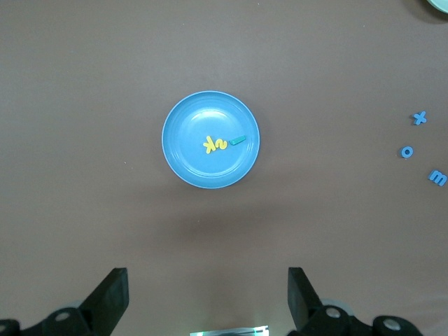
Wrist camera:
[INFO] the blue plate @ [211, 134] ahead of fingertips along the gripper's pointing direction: 0.408 metres
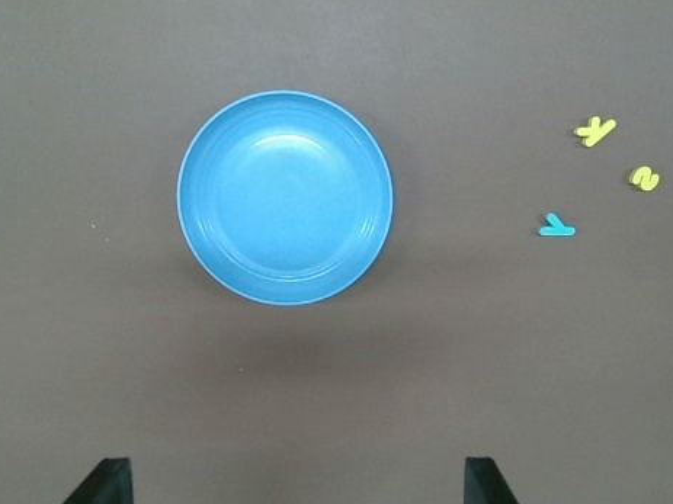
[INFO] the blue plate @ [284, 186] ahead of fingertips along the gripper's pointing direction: 0.376 metres
